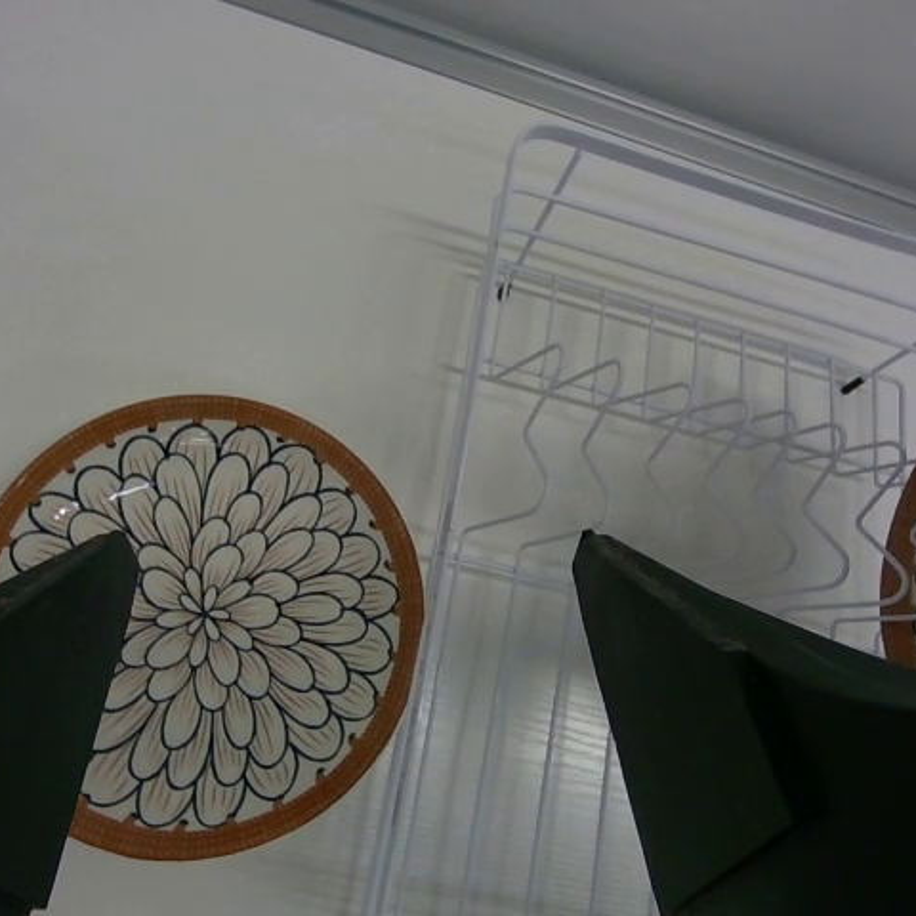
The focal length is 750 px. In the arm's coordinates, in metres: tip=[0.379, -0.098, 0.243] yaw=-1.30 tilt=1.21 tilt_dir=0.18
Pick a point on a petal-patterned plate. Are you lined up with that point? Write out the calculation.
Petal-patterned plate: at (264, 676)
Spot straight below the gripper: (267, 649)
Offset right in the picture ≈ -0.002 m
Offset up in the picture ≈ -0.013 m
Picture right, in the arm's axes = (cos(yaw), sin(yaw)) = (cos(-1.30), sin(-1.30)) = (0.267, -0.964)
Picture up, in the arm's axes = (-sin(yaw), cos(yaw)) = (0.964, 0.267)
Move = offset right × picture right + offset up × picture up = -0.002 × (0.267, -0.964) + (-0.013) × (0.964, 0.267) = (-0.013, -0.002) m
Target = tip + move = (0.379, -0.098) + (-0.013, -0.002) = (0.366, -0.100) m
Distance to move = √((-0.013)² + (-0.002)²) = 0.013 m
Lined up (within 0.02 m)? 0.013 < 0.02, so yes
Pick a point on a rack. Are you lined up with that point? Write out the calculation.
Rack: at (712, 380)
Spot straight below the gripper: (267, 649)
Offset right in the picture ≈ 0.266 m
Offset up in the picture ≈ 0.162 m
Picture right, in the arm's axes = (cos(yaw), sin(yaw)) = (cos(-1.30), sin(-1.30)) = (0.267, -0.964)
Picture up, in the arm's axes = (-sin(yaw), cos(yaw)) = (0.964, 0.267)
Move = offset right × picture right + offset up × picture up = 0.266 × (0.267, -0.964) + 0.162 × (0.964, 0.267) = (0.227, -0.213) m
Target = tip + move = (0.379, -0.098) + (0.227, -0.213) = (0.606, -0.311) m
Distance to move = √(0.227² + (-0.213)²) = 0.311 m
Lined up (within 0.02 m)? 0.311 ≥ 0.02, so no
